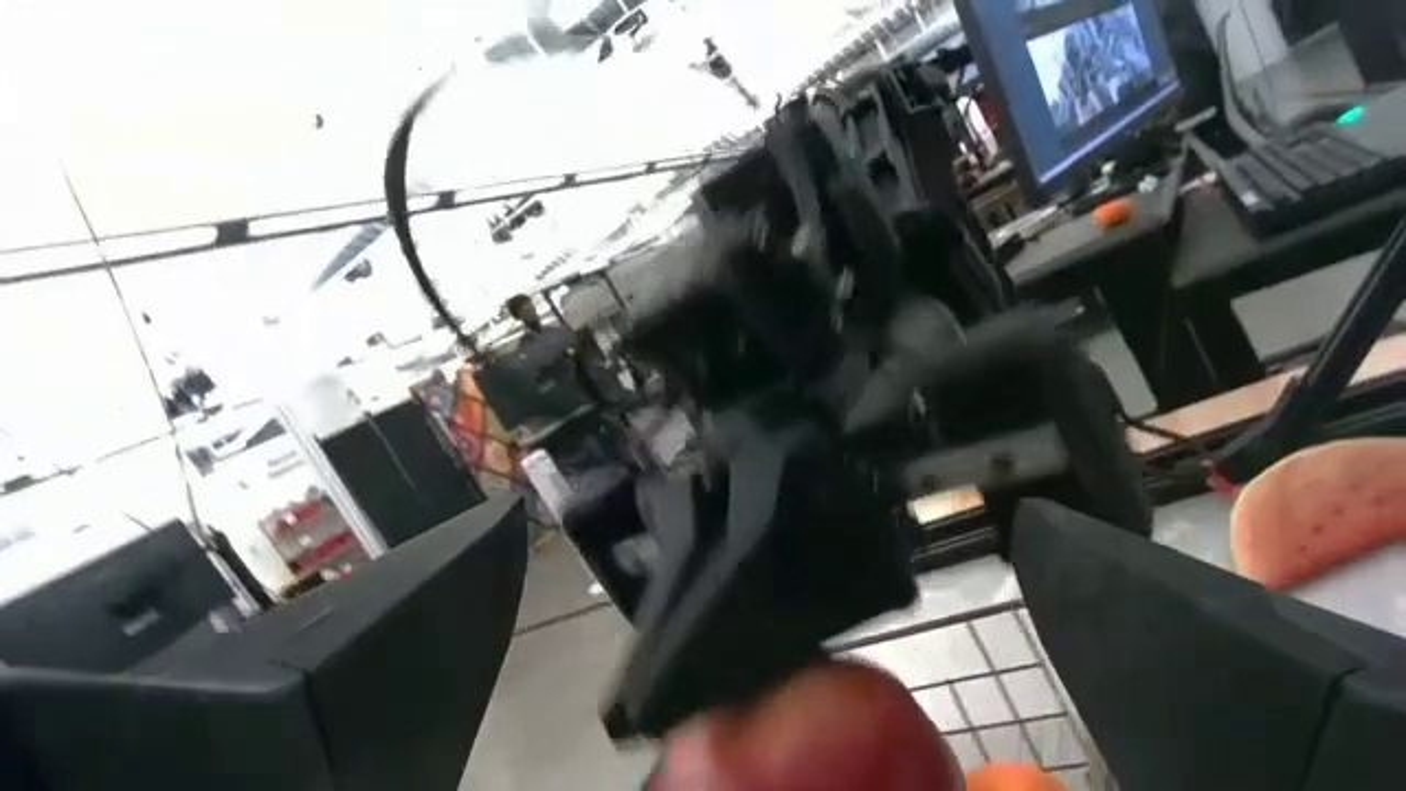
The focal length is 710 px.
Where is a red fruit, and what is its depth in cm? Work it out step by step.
Location: (838, 734)
Edges: (686, 727), (932, 727)
Apparent size = 932 - 686 = 246 px
True size: about 6.1 cm
Depth = focal length * true size / apparent size = 710 * 6.1 / 246 = 17.6 cm
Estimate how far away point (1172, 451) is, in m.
0.611
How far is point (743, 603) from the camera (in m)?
0.177
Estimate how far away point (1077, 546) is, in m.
0.089
